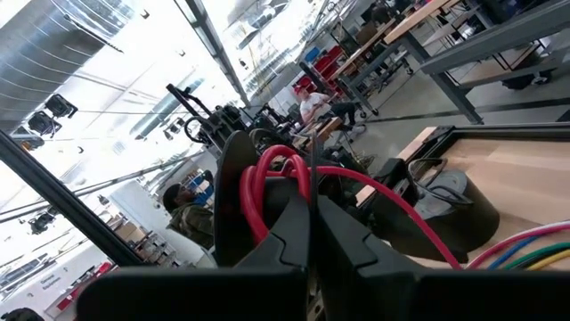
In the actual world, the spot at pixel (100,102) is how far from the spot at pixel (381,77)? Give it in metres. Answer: That's roughly 4.44 m.
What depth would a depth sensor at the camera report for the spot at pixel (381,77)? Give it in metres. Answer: 5.09 m or so.
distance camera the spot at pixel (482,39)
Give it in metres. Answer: Its depth is about 1.37 m.
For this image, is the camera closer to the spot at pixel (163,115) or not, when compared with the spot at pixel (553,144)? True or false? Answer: False.
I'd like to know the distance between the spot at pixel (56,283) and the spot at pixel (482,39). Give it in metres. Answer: Around 5.44 m, point to point.
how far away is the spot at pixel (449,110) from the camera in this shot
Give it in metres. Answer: About 2.84 m from the camera.
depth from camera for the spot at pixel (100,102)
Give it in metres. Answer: It's roughly 3.86 m from the lens.
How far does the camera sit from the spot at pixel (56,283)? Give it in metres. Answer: 4.02 m, roughly.
